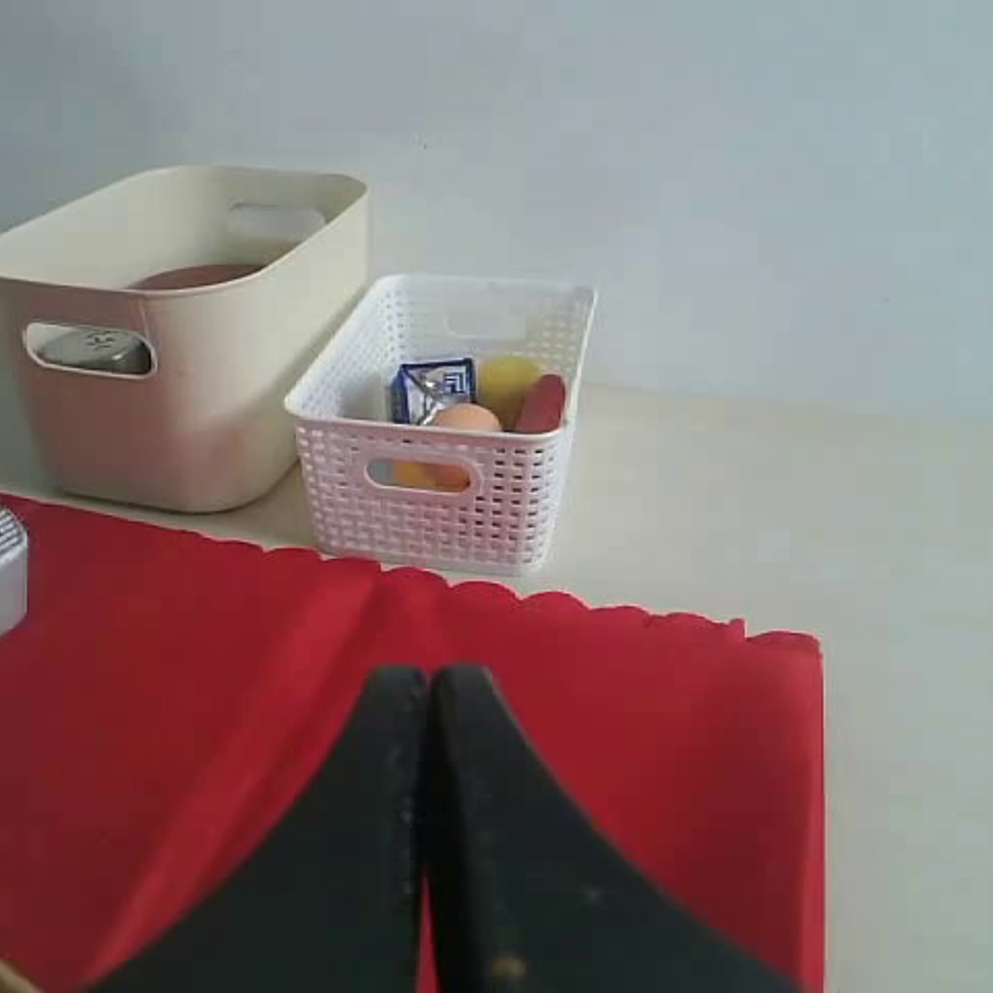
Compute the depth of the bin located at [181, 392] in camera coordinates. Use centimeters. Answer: It's roughly 54.6 centimeters from the lens.
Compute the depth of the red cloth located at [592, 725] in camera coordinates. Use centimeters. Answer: It's roughly 43.5 centimeters from the lens.
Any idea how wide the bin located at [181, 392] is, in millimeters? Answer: I'd estimate 183 millimeters.
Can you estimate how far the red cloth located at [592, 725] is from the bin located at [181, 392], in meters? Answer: Straight line: 0.274 meters.
